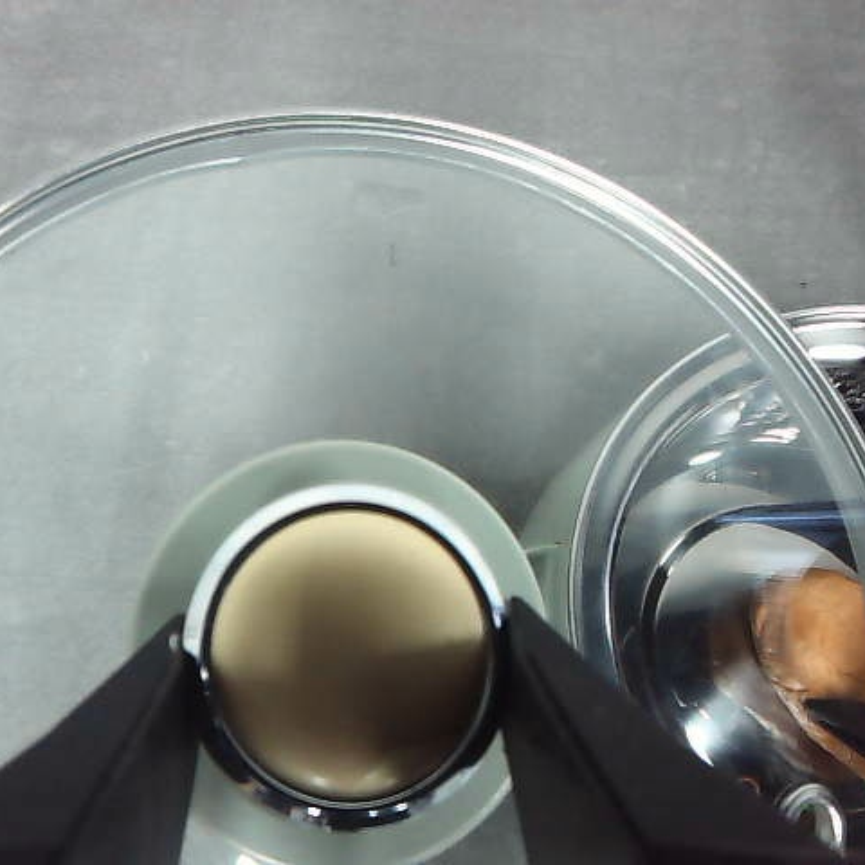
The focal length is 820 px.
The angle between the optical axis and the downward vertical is 23 deg.
